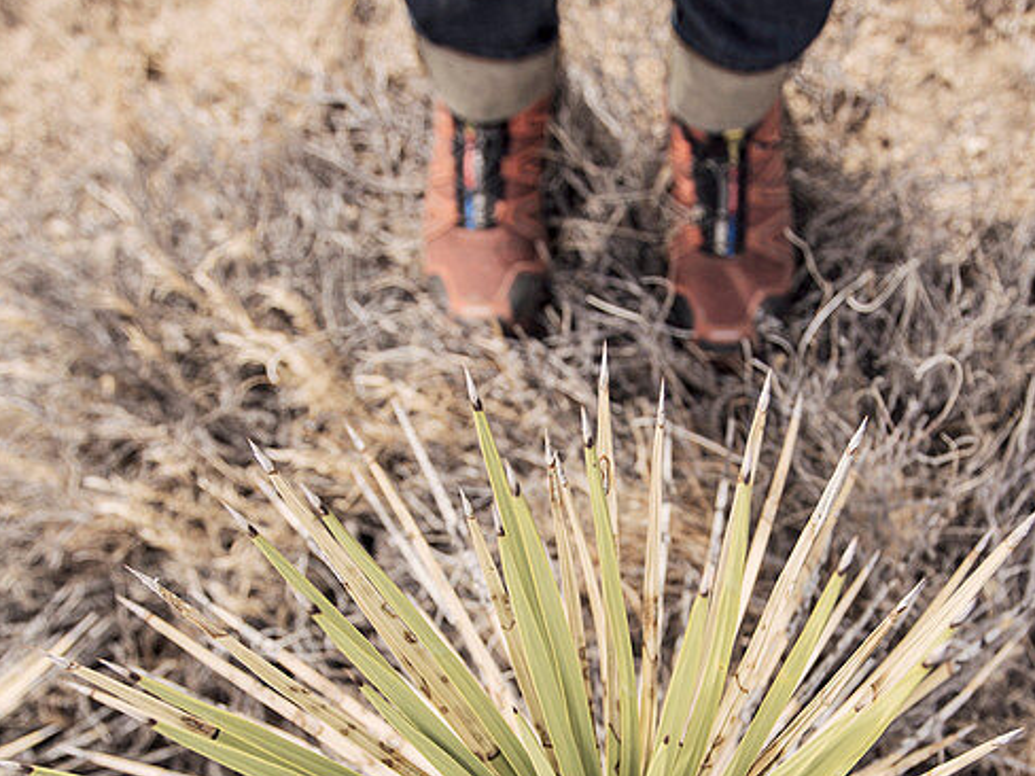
From the lens, the red-brown hiking boot at pixel (728, 230) is about 1.27 meters away.
From the lens, the surface at (484, 128) is about 1.27 meters away.
From the lens, the rolled jean cuff at pixel (488, 81) is about 1.22 meters away.
From the lens, the surface at (919, 386) is about 1.23 meters away.
From the lens, the surface at (15, 389) is about 1.33 meters away.
From the lens, the surface at (616, 92) is about 1.35 meters away.
Going straight from the red-brown hiking boot at pixel (728, 230) to the rolled jean cuff at pixel (488, 81) covers 0.24 meters.
